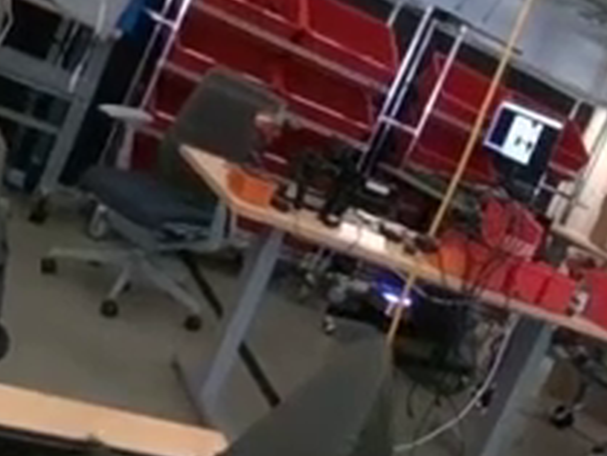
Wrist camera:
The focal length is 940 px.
(1) What's the camera depth reading for the spot at pixel [358, 30] (metres)? Just the number.
Solution: 4.92
(2) Estimate how far from the lens the spot at pixel [193, 437] is. In metres, please. Just the number.
Solution: 0.93
(3) Tell me the distance from the viewpoint to the spot at pixel [306, 213]. In metres, please. Just the number.
Solution: 2.95
(4) Distance of the spot at pixel [480, 13] from camera < 3.4 metres?
Solution: nope
(5) How far off is the spot at pixel [358, 30] from the spot at pixel [204, 114] (metres)? Just the number.
Solution: 1.67
(6) Quick one: depth of the spot at pixel [460, 47] (metres)? Just the number.
Solution: 5.08
